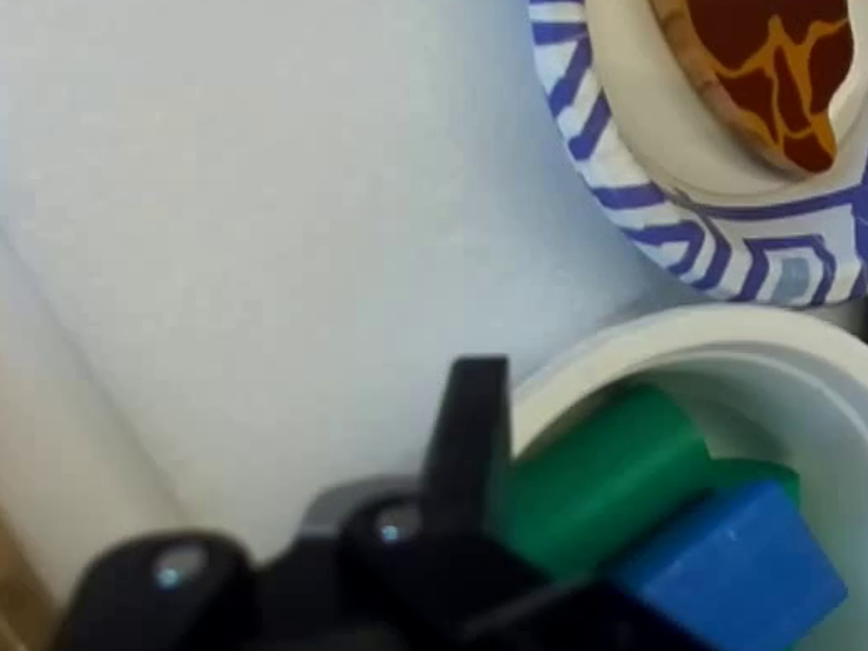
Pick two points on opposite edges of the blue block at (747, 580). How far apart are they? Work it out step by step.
Actual span ≈ 3.7 cm
Edge pixels: (677, 515), (806, 635)
Span in the image = √((806 - 677)² + (635 - 515)²) = 176 px
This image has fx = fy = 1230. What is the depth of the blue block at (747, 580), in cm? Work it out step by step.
Distance = focal length · actual span / span in the image = 1230 · 3.7 / 176 = 25.9 cm
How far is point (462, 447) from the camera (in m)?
0.131
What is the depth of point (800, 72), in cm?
31.4
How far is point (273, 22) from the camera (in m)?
0.252
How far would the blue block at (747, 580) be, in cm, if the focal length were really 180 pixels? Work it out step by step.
Distance = focal length · actual span / span in the image = 180 · 3.7 / 176 = 3.8 cm
